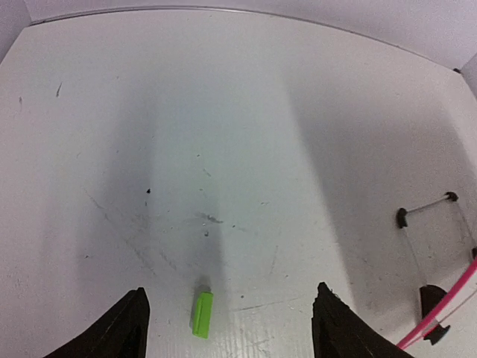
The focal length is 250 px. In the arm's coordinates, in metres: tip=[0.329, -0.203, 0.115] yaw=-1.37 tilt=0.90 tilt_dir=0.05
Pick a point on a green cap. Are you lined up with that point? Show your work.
Green cap: at (203, 315)
Going straight down, the gripper lands at: (207, 293)
Offset right in the image ≈ -0.004 m
Offset up in the image ≈ -0.019 m
Image right, in the arm's axes = (cos(yaw), sin(yaw)) = (cos(-1.37), sin(-1.37)) = (0.199, -0.980)
Image up, in the arm's axes = (-sin(yaw), cos(yaw)) = (0.980, 0.199)
Move = offset right × image right + offset up × image up = -0.004 × (0.199, -0.980) + (-0.019) × (0.980, 0.199) = (-0.019, 0.000) m
Goal = tip + move = (0.329, -0.203) + (-0.019, 0.000) = (0.310, -0.203) m
Length of the move = √((-0.019)² + 0.000²) = 0.019 m
Lined up (within 0.02 m)? 0.019 < 0.02, so yes
